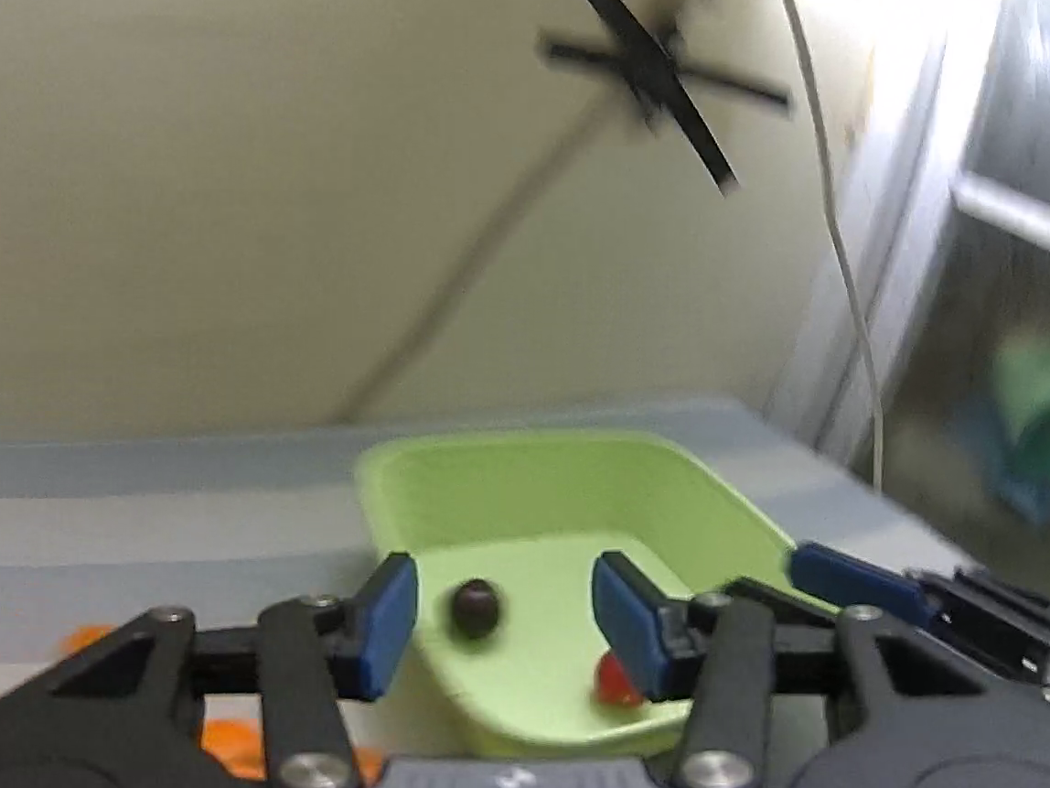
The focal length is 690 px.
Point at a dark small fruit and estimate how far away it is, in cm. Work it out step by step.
Location: (476, 609)
Edges: (475, 579), (475, 640)
Size in the image = 640 - 579 = 61 px
True size ~ 2.6 cm
Distance = focal length * true size / size in the image = 690 * 2.6 / 61 = 29.4 cm
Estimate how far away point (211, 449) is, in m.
0.392
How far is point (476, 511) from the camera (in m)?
0.343
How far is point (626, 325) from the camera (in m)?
0.517
